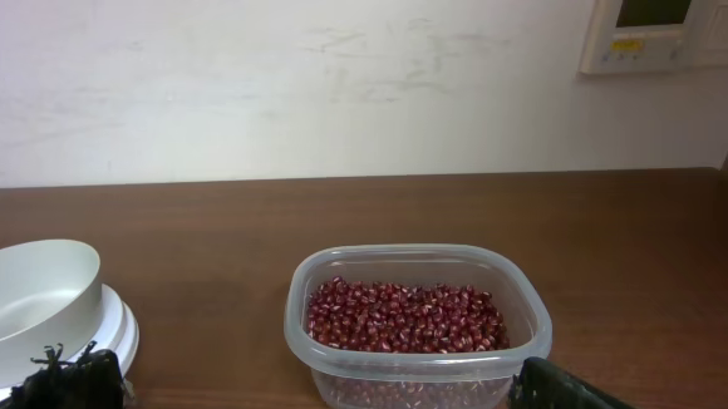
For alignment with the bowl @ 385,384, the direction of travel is right.
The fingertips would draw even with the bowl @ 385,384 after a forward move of 10.5 centimeters.
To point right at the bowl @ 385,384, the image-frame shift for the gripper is down.
